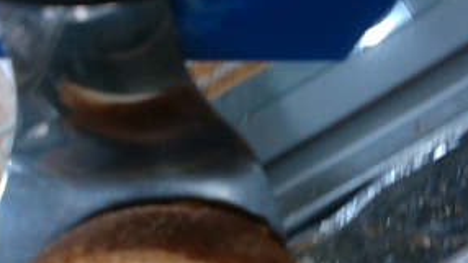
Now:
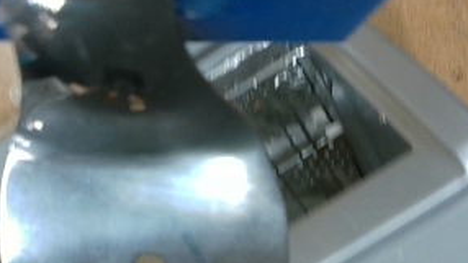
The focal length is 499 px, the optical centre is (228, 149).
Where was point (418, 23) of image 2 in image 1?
out of view
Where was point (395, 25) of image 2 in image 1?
out of view
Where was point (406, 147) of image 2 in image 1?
out of view
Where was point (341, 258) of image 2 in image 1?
out of view
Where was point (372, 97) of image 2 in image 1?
out of view
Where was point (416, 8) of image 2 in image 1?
out of view
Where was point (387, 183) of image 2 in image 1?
out of view
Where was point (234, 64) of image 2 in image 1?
out of view
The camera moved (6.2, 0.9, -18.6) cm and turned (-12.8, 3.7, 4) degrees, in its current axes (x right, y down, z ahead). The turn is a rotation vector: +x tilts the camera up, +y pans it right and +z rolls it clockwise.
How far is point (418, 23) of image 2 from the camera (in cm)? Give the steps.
Same point in image 1: out of view, so can't triangulate
Depth by eye ~ 44.3 cm
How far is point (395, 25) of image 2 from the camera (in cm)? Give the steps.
Same point in image 1: out of view, so can't triangulate
Depth by eye ~ 43.8 cm
